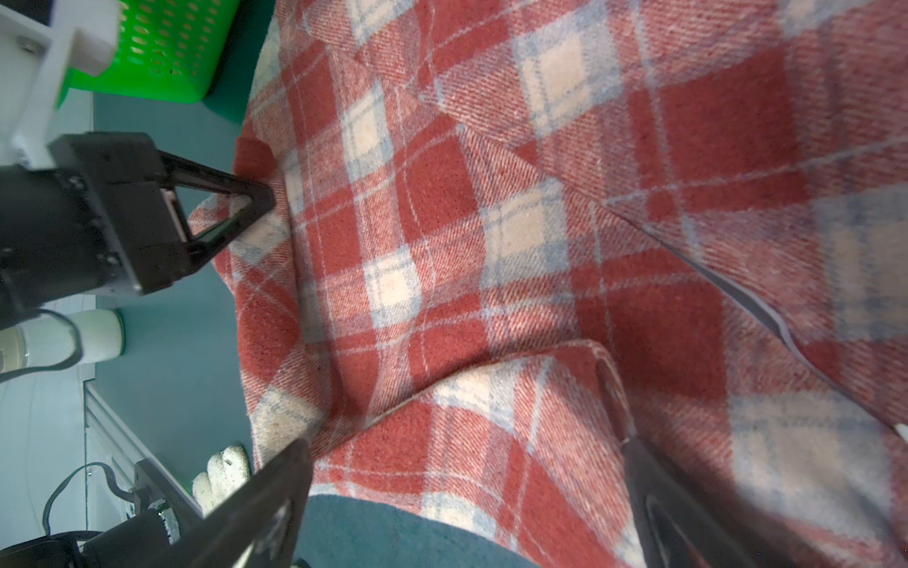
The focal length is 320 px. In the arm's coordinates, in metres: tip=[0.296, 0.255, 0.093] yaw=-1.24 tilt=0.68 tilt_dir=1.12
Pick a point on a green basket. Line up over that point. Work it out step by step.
Green basket: pixel (171, 32)
Where the gripper would land: (510, 404)
Gap right in the image ≈ -0.254 m
Gap up in the image ≈ 0.218 m
Image right, in the arm's axes = (cos(yaw), sin(yaw)) = (cos(-1.24), sin(-1.24)) = (0.325, -0.946)
Image up, in the arm's axes = (-sin(yaw), cos(yaw)) = (0.946, 0.325)
Move = gap right · image right + gap up · image up = -0.254 · (0.325, -0.946) + 0.218 · (0.946, 0.325) = (0.124, 0.311) m
New position = tip + move = (0.296, 0.255) + (0.124, 0.311) = (0.420, 0.566) m
Distance to move = √(0.124² + 0.311²) = 0.335 m
Lined up to begin with (within 0.02 m)? 0.335 ≥ 0.02, so no
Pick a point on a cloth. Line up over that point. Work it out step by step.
Cloth: pixel (502, 146)
Where the gripper would land: (510, 404)
Gap right in the image ≈ -0.009 m
Gap up in the image ≈ 0.108 m
Image right, in the arm's axes = (cos(yaw), sin(yaw)) = (cos(-1.24), sin(-1.24)) = (0.325, -0.946)
Image up, in the arm's axes = (-sin(yaw), cos(yaw)) = (0.946, 0.325)
Move = gap right · image right + gap up · image up = -0.009 · (0.325, -0.946) + 0.108 · (0.946, 0.325) = (0.099, 0.044) m
New position = tip + move = (0.296, 0.255) + (0.099, 0.044) = (0.395, 0.299) m
Distance to move = √(0.099² + 0.044²) = 0.108 m
Lined up to begin with (within 0.02 m)? 0.108 ≥ 0.02, so no
